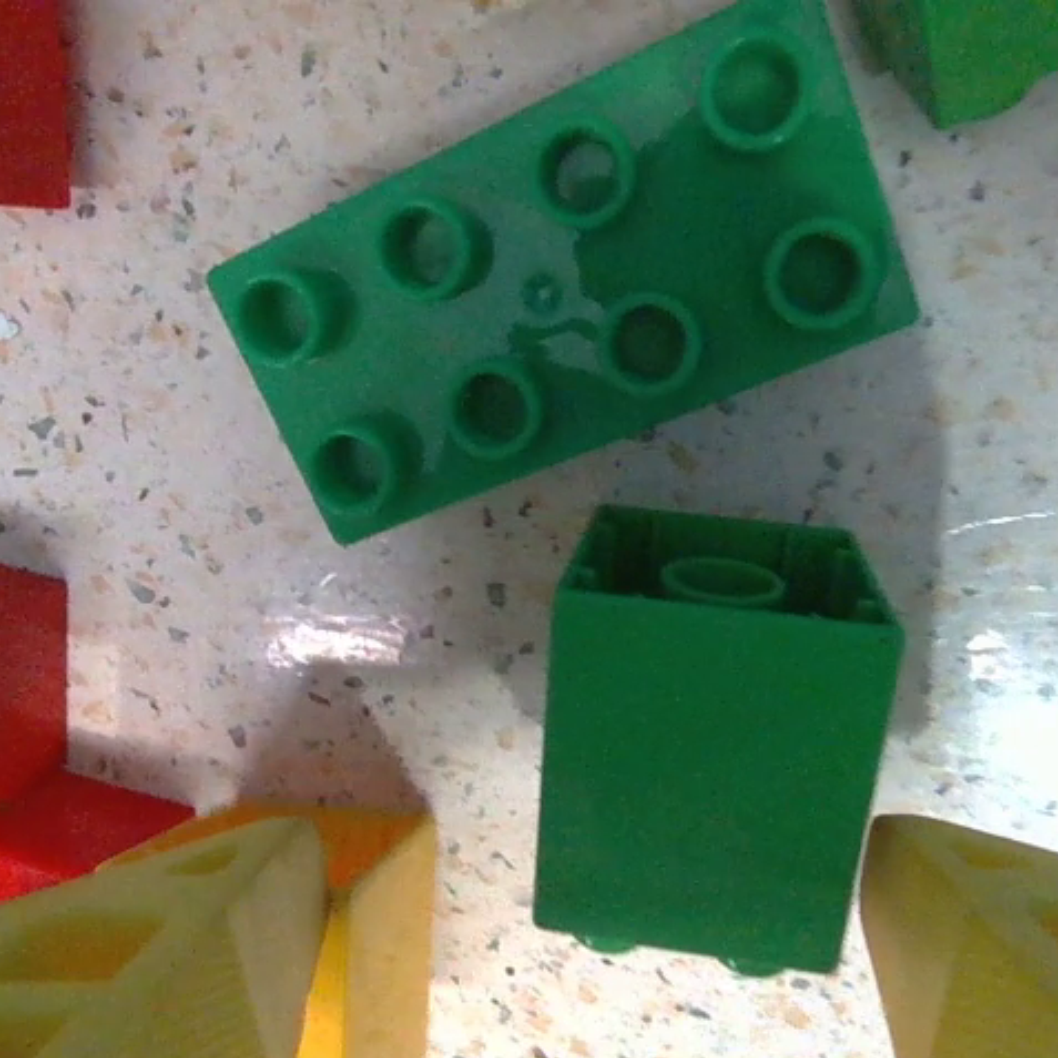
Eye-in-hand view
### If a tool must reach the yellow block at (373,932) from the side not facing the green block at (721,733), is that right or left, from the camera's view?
left

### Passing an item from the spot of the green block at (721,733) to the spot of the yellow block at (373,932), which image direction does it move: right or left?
left

